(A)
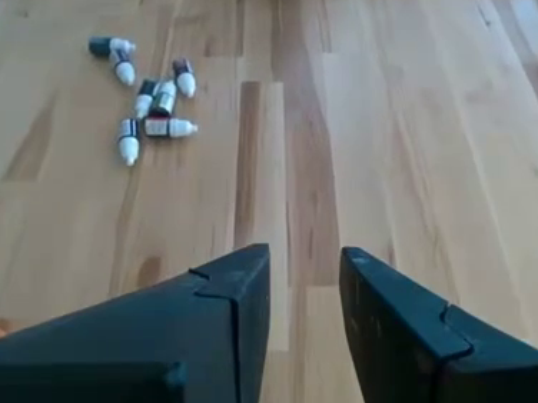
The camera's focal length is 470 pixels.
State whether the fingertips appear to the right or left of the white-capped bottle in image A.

right

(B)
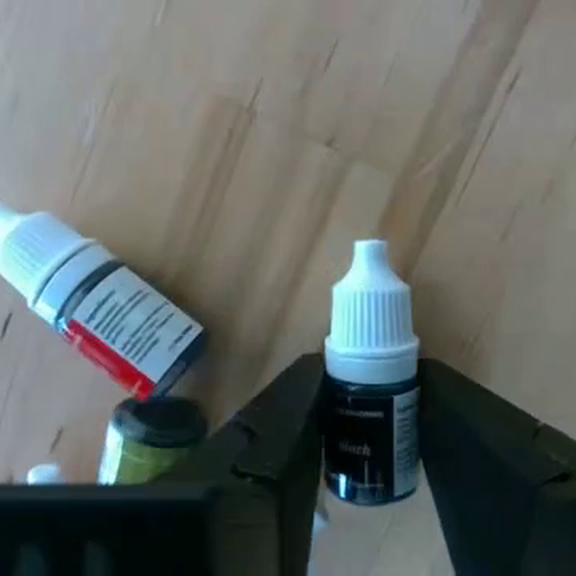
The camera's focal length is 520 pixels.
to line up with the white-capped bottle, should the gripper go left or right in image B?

left

